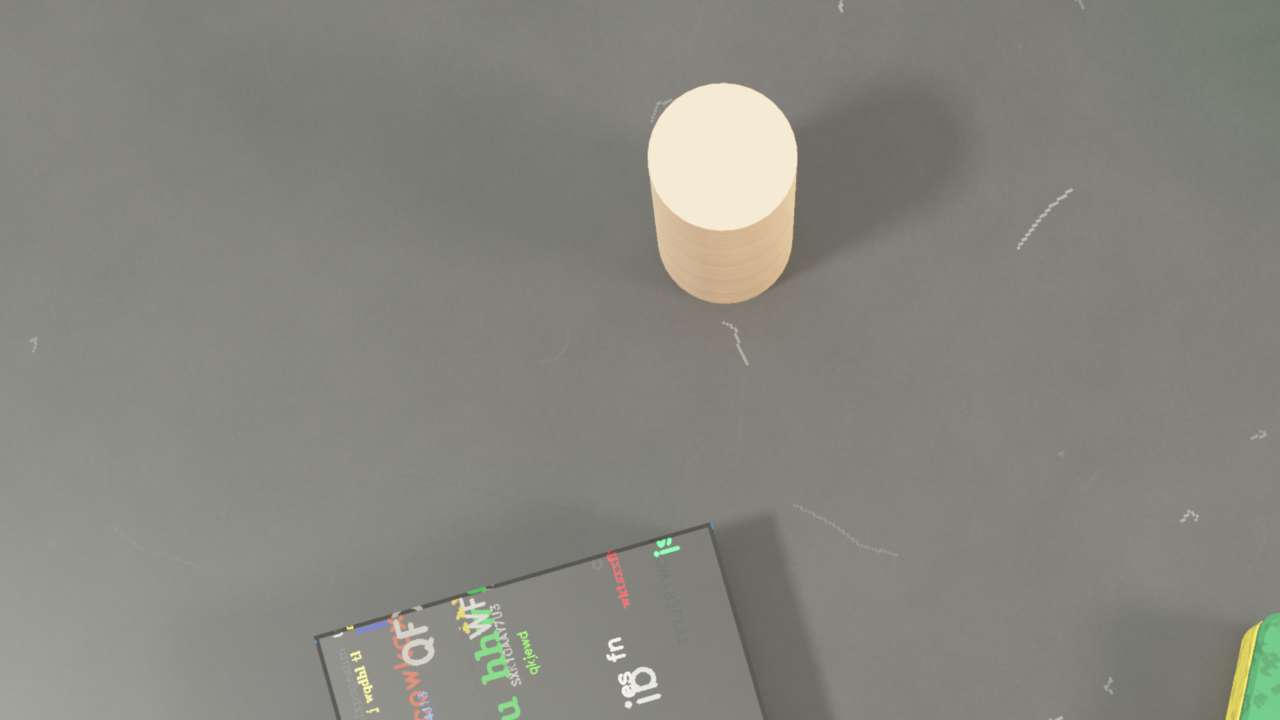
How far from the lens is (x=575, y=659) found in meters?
0.77

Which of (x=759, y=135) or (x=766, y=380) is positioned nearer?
(x=759, y=135)

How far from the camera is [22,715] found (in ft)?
2.62

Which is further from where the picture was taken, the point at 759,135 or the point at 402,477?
the point at 402,477

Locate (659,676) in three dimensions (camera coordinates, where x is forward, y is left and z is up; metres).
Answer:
(0.769, -0.003, -0.053)

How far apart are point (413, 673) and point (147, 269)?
0.09m

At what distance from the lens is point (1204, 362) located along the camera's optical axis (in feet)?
2.63

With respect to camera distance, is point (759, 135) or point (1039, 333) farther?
point (1039, 333)

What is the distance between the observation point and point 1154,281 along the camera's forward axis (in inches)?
31.70

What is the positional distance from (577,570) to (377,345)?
63mm

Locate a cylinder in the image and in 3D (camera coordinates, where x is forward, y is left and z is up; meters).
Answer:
[723, 191], at (0.728, -0.013, 0.027)

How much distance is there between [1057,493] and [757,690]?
7.0cm

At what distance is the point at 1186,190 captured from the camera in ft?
2.65

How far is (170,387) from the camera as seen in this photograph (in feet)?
2.65

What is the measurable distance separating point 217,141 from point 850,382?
0.12 metres

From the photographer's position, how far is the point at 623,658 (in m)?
0.77

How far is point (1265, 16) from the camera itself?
31.93 inches

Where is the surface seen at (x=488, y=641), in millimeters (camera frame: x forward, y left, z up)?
(771, 25, -47)
